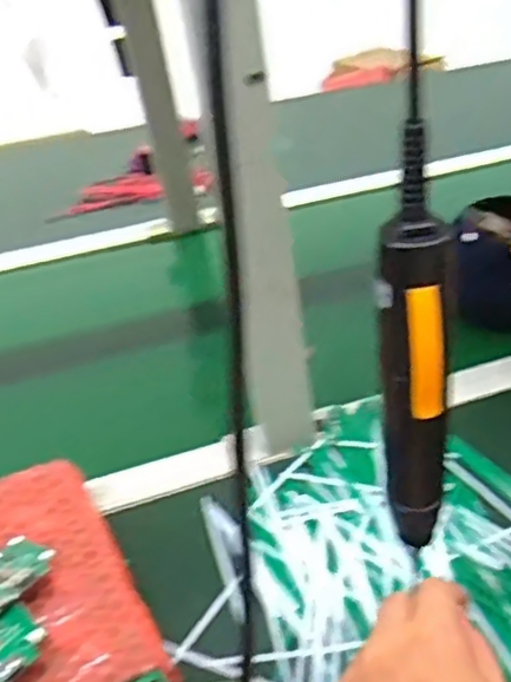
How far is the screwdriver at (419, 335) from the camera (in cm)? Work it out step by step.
Opposite edges: (417, 118), (414, 551)
Real size across the view ≈ 19.3 cm
Size in pixels = √((417 - 414)² + (551 - 118)²) = 433 px
Focal length ≈ 750 px
Depth = focal length × real size / size in pixels = 750 × 19.3 / 433 = 33.4 cm
